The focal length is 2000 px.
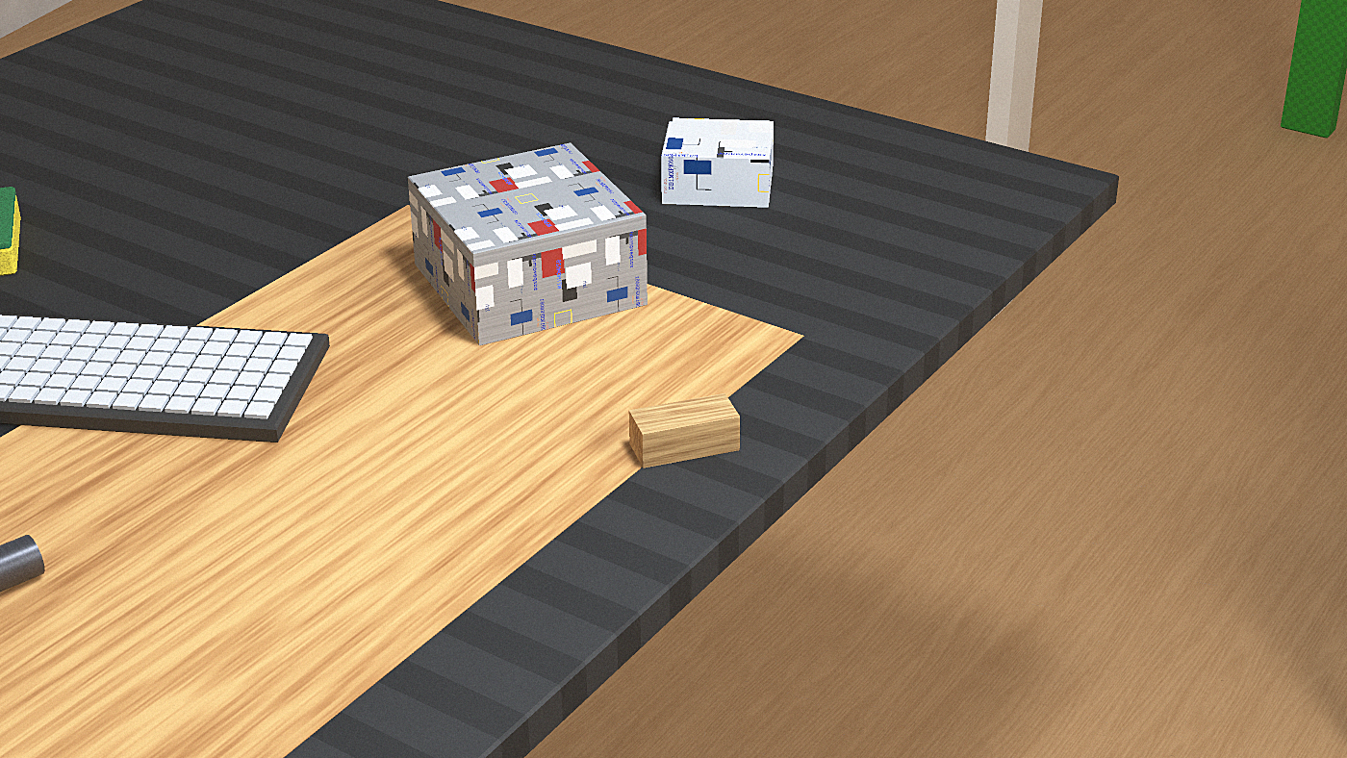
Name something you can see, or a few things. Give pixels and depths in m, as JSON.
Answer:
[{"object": "block", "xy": [684, 430], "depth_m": 1.348}]

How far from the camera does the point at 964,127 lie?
12.738ft

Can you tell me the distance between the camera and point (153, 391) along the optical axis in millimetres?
1409

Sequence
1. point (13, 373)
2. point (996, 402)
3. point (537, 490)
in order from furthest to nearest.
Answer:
point (996, 402), point (13, 373), point (537, 490)

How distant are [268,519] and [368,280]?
32.3 cm

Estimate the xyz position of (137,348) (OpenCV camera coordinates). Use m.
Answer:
(-0.391, -0.022, 1.459)

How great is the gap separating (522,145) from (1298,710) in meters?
1.264

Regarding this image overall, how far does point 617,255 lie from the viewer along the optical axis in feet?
4.945

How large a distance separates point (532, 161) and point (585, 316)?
14.5 centimetres

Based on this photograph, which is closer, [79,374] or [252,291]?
[79,374]

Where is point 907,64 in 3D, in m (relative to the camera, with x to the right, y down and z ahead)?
(0.486, -0.651, 4.147)

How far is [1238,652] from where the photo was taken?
8.306ft

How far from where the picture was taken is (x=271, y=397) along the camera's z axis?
1.400 metres

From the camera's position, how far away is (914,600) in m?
2.626

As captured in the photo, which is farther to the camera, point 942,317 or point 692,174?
point 692,174

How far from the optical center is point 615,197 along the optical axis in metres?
1.525

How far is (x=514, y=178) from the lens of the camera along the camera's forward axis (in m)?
1.554

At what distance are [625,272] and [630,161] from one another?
0.268 m
